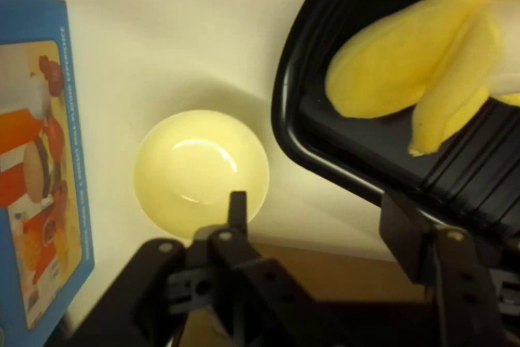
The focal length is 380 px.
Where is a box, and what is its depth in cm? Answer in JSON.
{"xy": [1, 245], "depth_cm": 20.1}
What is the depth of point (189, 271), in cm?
11.4
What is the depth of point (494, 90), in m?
0.187
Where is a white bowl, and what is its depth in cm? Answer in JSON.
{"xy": [202, 160], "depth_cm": 26.3}
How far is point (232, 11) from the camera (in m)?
0.235
